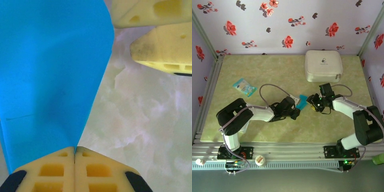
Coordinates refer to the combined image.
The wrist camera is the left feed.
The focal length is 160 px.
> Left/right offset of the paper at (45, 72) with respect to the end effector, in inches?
0.9 inches to the left
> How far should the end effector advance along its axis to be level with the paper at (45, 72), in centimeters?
4.0 centimeters
